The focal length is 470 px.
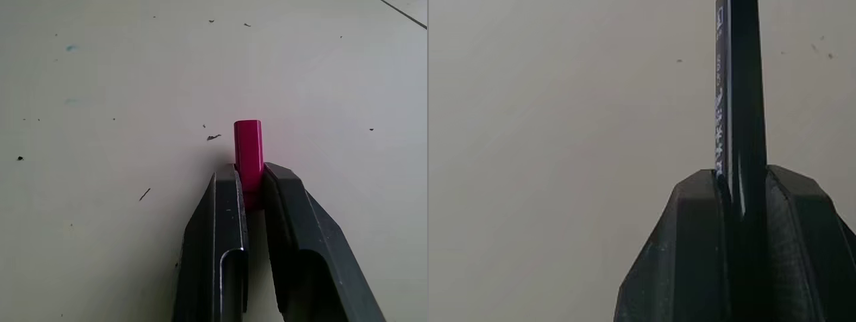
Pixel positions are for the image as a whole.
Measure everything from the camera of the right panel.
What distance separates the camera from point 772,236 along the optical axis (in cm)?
7.8

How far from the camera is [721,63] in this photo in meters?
0.102

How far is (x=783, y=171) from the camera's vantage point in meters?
0.086

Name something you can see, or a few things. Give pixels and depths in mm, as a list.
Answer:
- marker (740,86): 97 mm

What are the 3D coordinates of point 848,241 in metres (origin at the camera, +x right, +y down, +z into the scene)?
(0.031, 0.012, 0.067)

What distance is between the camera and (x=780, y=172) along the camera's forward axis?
0.280 feet

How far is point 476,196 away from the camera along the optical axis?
0.163m

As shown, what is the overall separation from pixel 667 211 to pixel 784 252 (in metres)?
0.019

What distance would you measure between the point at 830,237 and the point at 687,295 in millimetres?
23

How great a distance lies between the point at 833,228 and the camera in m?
0.068

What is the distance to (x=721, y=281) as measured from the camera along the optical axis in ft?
0.203

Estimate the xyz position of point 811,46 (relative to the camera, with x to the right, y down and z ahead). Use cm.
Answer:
(7.0, -4.8, 18.8)

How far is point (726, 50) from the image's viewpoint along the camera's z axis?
4.00 inches

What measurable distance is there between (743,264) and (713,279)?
0.018 m

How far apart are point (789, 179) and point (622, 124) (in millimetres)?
100
